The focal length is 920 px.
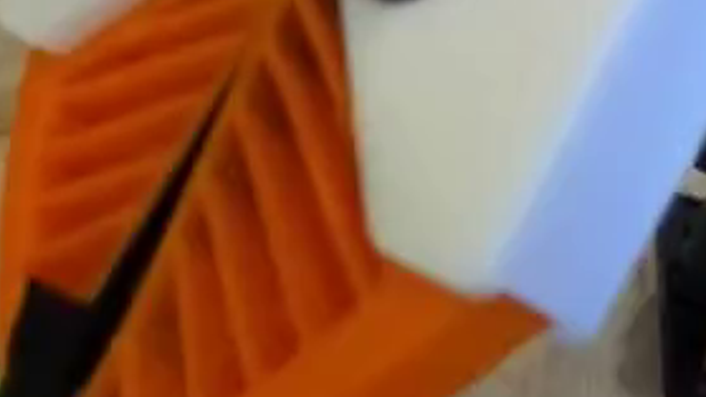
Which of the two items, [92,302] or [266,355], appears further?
[92,302]

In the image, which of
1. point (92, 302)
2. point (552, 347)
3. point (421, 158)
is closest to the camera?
point (421, 158)

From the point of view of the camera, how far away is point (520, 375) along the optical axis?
1.413 ft

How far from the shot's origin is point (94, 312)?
13.0 cm

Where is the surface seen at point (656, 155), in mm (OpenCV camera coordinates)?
(33, -4, 103)

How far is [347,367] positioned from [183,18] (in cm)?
5.8

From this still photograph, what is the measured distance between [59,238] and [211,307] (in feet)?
0.111

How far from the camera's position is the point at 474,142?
3.75 inches

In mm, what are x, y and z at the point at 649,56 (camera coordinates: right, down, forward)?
(29, -14, 96)

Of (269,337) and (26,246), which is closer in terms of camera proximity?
(269,337)

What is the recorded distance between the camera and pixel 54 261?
0.134 metres

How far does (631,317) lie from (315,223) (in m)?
0.408

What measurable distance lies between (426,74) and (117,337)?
5.4 centimetres

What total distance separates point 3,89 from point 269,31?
0.515 metres

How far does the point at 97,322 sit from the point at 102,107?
33 millimetres

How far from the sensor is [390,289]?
10.0 cm

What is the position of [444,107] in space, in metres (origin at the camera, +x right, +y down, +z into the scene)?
(0.009, -0.009, 0.098)

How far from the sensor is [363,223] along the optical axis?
10.5 centimetres

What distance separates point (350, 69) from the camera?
10.6 centimetres

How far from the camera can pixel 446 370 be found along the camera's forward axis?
0.349ft

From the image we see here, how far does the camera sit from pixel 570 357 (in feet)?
1.470

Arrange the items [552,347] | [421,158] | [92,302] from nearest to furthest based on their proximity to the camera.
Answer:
[421,158]
[92,302]
[552,347]

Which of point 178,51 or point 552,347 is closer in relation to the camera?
point 178,51
